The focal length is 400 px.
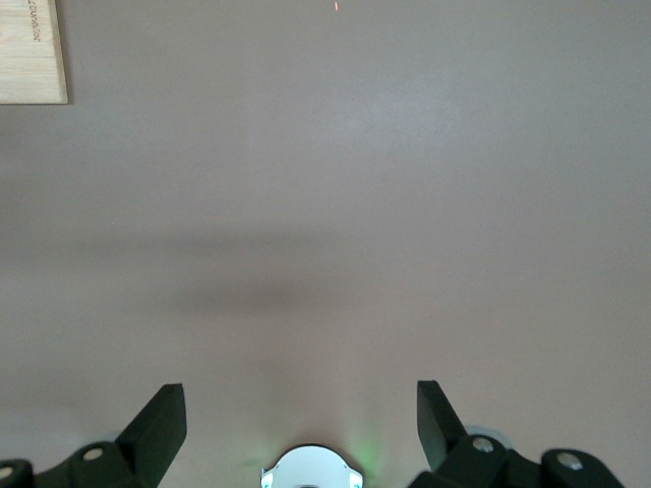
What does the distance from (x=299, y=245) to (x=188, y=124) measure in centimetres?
25.7

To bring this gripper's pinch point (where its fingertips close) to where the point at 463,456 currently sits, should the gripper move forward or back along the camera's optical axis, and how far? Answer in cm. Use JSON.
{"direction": "back", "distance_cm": 6.3}

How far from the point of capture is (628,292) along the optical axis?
0.657 m

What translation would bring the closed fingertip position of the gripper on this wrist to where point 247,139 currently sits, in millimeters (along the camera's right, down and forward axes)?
(-115, -225, 451)

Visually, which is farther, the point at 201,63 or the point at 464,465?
the point at 201,63

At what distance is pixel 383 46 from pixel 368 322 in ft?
1.444

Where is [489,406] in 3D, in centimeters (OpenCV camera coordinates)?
(29.2, 29.1, 70.7)

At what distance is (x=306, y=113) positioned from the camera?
605 mm

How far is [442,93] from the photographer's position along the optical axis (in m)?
0.596

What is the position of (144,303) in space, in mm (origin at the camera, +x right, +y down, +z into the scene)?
(-316, 100, 676)

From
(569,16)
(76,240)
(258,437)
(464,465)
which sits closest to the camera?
(464,465)

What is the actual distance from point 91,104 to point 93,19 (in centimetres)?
12.1

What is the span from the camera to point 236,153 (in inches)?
24.40

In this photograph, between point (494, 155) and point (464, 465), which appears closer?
point (464, 465)

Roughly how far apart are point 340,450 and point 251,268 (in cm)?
38.4

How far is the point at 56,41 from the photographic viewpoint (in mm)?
584

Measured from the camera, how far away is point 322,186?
62.9 centimetres

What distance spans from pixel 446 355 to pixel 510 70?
0.471m

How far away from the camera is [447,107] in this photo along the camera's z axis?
1.969 feet

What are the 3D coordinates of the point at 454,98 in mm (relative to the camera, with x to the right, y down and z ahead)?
(192, -225, 597)

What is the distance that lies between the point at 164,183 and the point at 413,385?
54.9cm

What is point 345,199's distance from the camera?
633 millimetres

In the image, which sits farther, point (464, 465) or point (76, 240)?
point (76, 240)

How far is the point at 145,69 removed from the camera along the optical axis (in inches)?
23.43

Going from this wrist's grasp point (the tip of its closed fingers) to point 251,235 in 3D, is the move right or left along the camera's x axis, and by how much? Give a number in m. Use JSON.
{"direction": "left", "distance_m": 0.115}

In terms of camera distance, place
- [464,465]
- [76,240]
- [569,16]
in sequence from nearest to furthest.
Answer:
[464,465] < [569,16] < [76,240]

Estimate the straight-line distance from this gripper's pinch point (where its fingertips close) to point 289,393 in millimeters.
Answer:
586
